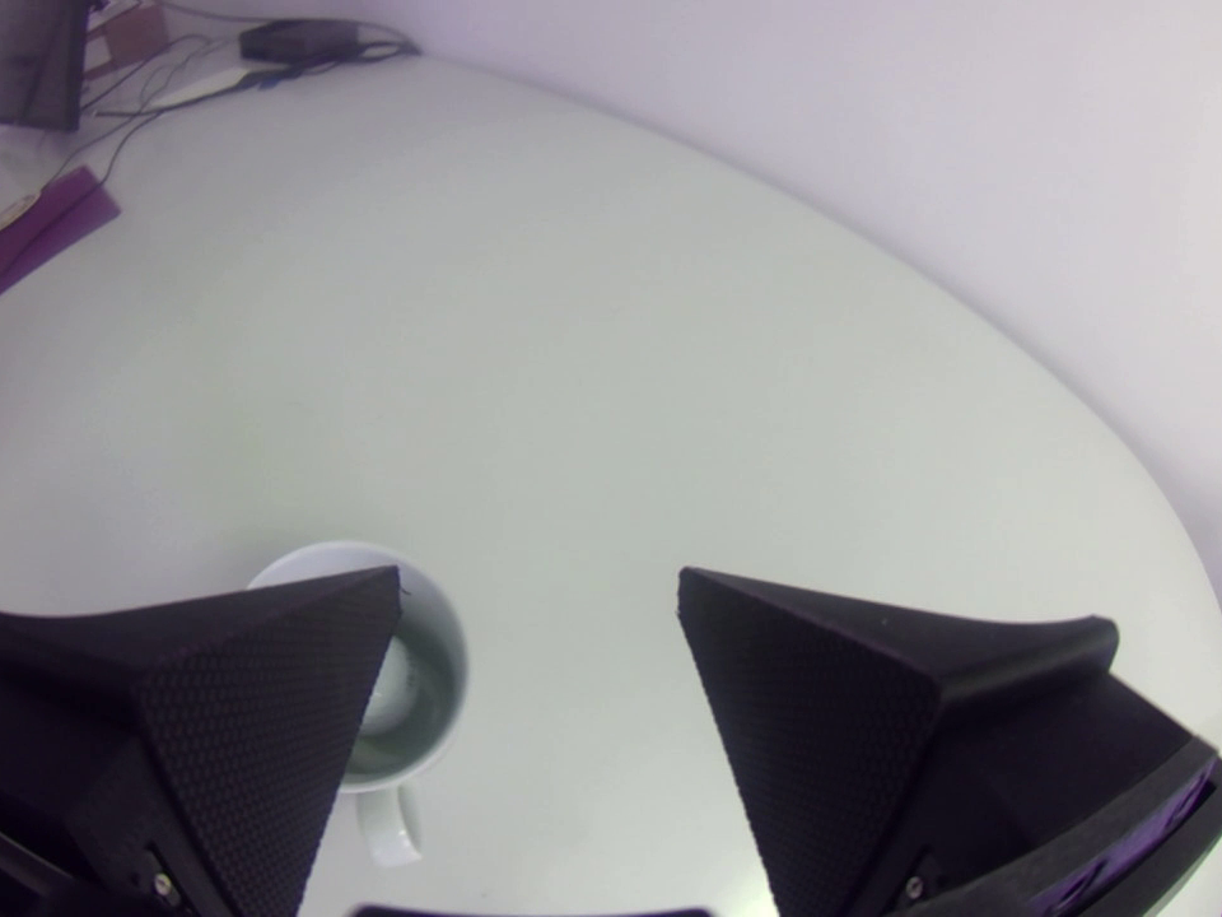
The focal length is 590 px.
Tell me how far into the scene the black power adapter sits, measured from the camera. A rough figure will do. about 746 millimeters
